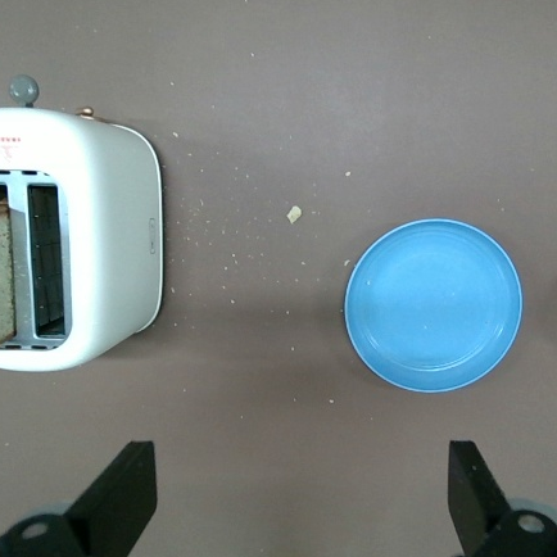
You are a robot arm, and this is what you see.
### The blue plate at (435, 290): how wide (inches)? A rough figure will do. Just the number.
8

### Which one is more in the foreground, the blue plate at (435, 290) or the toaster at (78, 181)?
toaster

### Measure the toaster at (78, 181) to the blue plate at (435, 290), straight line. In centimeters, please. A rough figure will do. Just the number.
38

